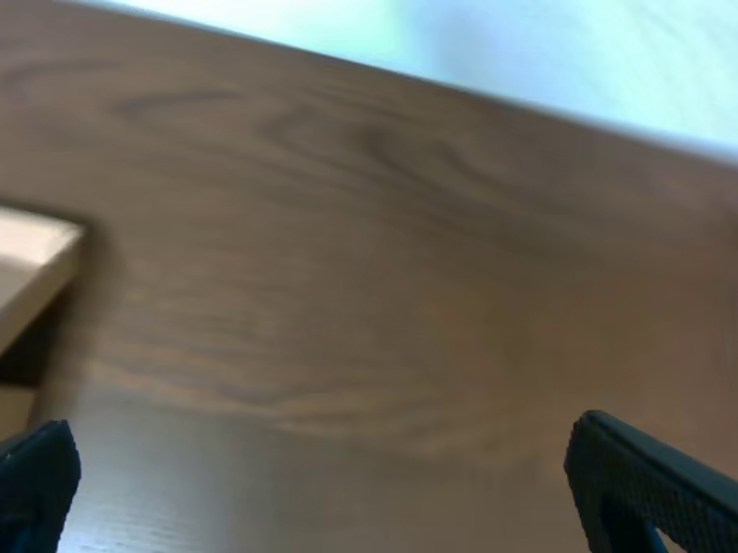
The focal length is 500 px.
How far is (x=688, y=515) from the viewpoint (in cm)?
7.1

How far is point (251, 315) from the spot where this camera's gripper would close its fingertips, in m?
0.329

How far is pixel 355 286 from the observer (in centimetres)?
43.8

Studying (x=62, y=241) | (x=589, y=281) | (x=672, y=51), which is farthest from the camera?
(x=589, y=281)

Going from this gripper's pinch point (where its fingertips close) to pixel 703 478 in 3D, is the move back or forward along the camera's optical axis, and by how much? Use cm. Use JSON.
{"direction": "back", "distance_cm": 2.2}

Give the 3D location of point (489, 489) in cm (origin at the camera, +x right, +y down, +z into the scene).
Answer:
(9.8, 17.6, 42.3)

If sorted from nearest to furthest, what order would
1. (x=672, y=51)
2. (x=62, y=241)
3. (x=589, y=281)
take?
(x=62, y=241) < (x=672, y=51) < (x=589, y=281)

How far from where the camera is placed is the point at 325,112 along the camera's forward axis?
470 mm

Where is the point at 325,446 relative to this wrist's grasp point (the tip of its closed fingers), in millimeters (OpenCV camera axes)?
(-26, 103, 307)

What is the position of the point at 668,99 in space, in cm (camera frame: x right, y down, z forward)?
(27.4, -16.4, 48.6)

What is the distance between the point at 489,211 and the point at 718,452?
0.296 metres

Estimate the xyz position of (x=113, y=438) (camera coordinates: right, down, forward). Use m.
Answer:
(-0.197, 0.125, 0.366)

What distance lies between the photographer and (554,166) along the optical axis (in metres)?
0.512

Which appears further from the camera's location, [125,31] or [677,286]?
[677,286]

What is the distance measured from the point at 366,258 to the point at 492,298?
0.120 m

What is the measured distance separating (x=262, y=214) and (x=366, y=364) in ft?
0.522

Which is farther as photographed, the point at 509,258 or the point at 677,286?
the point at 677,286

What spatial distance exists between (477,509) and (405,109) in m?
0.364

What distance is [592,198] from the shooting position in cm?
51.3

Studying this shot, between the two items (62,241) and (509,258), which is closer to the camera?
(62,241)

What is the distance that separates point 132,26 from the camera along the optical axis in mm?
445

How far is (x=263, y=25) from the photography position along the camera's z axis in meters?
0.454

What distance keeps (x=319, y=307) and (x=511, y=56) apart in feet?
0.922

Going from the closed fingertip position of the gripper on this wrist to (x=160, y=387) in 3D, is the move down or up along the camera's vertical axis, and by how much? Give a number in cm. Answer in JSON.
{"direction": "down", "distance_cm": 5.4}

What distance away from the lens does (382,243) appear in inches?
17.83

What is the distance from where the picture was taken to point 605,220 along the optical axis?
0.510 metres

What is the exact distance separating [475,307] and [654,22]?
0.262 metres
